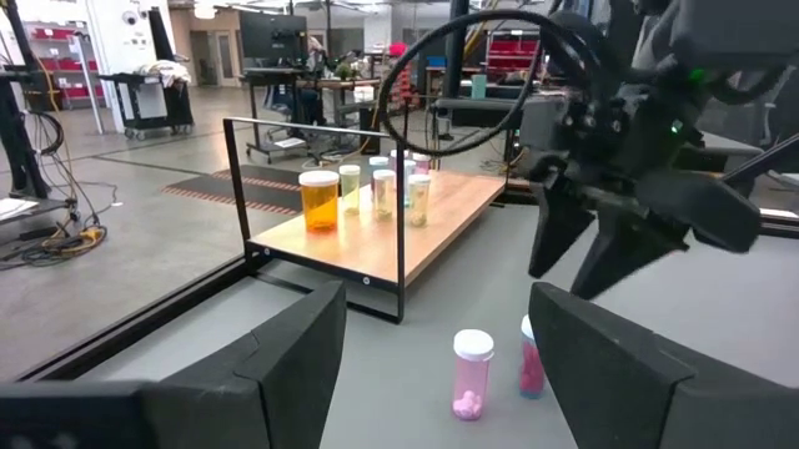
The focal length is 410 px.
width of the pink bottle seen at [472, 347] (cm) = 2.2
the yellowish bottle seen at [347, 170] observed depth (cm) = 52.3
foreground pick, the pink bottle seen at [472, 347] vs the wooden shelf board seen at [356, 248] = pink bottle
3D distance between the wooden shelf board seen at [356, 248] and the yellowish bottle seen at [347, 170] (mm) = 128
